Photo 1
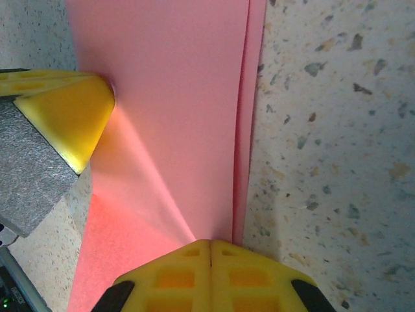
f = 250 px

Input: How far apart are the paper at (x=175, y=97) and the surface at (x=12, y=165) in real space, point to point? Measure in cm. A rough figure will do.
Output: 6
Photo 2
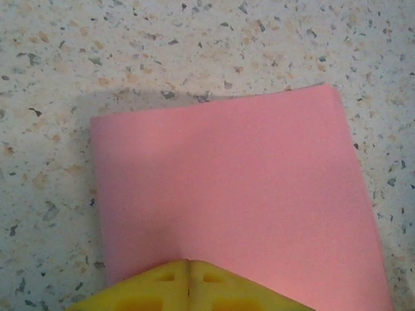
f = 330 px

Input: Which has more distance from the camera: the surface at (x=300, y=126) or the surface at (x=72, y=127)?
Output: surface at (x=300, y=126)
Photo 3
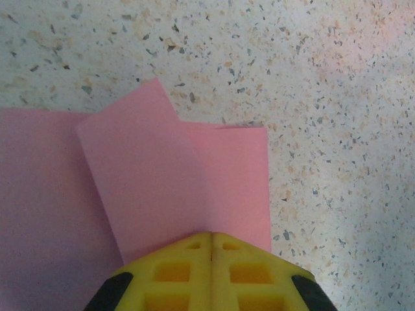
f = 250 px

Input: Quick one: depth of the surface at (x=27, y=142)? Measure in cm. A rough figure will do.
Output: 7
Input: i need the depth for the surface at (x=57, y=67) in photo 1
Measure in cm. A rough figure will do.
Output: 16
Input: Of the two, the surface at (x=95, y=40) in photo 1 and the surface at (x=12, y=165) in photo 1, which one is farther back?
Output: surface at (x=95, y=40) in photo 1
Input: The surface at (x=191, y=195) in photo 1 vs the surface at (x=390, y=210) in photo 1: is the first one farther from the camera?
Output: Yes.
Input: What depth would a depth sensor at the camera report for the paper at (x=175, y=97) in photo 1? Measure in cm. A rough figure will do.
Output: 9
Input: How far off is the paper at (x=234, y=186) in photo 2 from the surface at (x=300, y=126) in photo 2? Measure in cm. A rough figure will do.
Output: 3
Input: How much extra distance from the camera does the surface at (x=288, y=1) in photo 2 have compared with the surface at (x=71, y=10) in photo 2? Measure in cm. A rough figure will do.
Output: 3
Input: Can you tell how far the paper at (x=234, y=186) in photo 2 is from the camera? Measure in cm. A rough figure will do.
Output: 10
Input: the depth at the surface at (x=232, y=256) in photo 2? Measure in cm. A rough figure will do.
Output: 10
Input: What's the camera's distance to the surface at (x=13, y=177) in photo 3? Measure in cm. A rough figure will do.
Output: 6
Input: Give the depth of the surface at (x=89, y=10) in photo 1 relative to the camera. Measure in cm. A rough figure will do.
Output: 12
